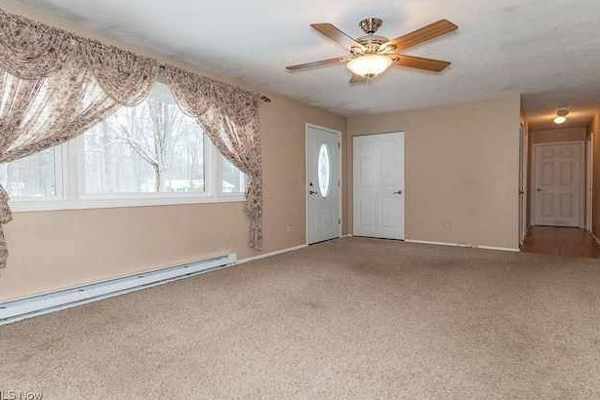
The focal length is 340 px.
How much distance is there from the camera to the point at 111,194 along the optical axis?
3409 mm

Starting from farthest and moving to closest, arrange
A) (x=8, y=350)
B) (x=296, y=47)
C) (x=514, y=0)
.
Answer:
(x=296, y=47)
(x=514, y=0)
(x=8, y=350)

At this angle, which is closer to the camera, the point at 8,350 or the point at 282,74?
the point at 8,350

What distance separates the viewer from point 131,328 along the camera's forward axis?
2.51m

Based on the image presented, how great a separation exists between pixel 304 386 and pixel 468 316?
1619 millimetres

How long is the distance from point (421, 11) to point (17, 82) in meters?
3.32

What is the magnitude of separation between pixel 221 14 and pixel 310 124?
331 cm

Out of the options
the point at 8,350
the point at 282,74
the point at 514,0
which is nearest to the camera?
the point at 8,350

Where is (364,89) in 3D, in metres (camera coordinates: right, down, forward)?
(0.96, -1.65, 5.03)

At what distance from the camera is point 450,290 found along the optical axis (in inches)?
134

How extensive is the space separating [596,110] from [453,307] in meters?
6.15

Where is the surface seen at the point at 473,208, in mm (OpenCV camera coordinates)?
(2972, 141, 5778)

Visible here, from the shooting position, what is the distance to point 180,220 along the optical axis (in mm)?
3976

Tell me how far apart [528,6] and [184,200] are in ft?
12.5

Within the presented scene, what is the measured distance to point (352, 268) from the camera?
432cm

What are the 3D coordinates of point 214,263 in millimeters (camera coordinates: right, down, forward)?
(-1076, 800, 4236)

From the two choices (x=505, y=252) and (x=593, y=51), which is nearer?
(x=593, y=51)

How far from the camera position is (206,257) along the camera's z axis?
14.0 ft

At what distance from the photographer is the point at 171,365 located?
6.57ft

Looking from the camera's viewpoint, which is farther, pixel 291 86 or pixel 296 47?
pixel 291 86

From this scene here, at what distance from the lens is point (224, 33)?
3238 millimetres

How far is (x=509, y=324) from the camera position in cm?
256

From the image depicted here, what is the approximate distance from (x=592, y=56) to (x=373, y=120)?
353 cm
